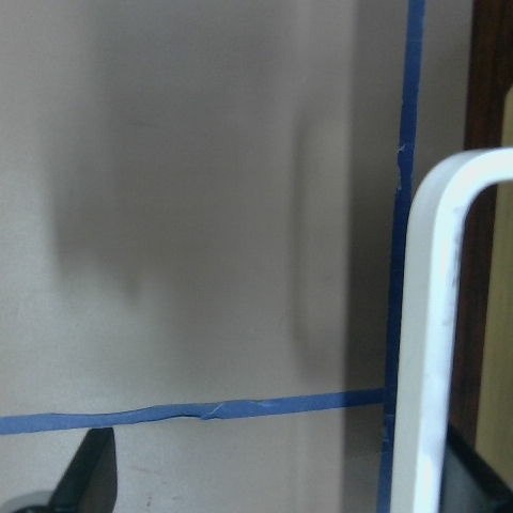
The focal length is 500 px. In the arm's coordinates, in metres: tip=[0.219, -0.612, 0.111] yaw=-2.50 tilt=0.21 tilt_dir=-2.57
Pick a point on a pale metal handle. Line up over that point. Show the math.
Pale metal handle: pixel (425, 322)
Spot straight below the gripper: (205, 337)
Error right in the image ~ 0.045 m
Error up in the image ~ 0.039 m
Image right, in the arm's axes = (cos(yaw), sin(yaw)) = (cos(-2.50), sin(-2.50)) = (-0.801, -0.598)
Image up, in the arm's axes = (-sin(yaw), cos(yaw)) = (0.598, -0.801)
Move = error right * image right + error up * image up = 0.045 * (-0.801, -0.598) + 0.039 * (0.598, -0.801) = (-0.013, -0.058) m
Target = tip + move = (0.219, -0.612) + (-0.013, -0.058) = (0.206, -0.670) m
Length of the move = sqrt((-0.013)**2 + (-0.058)**2) = 0.059 m
Lined up already (within 0.02 m)? 0.059 >= 0.02, so no
